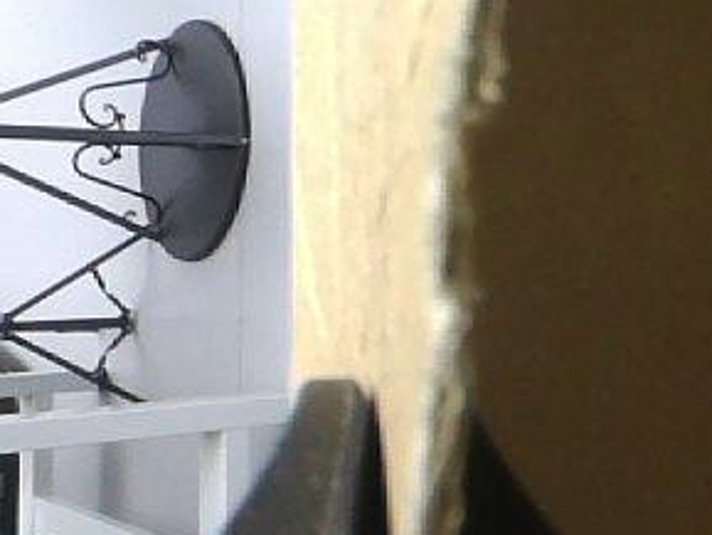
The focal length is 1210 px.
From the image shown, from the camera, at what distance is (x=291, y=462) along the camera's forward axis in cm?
9.9

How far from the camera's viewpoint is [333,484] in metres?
0.10

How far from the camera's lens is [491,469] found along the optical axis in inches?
3.90

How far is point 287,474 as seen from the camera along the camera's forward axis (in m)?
0.10

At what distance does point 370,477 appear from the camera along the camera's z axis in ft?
0.33

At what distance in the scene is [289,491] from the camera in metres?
0.10
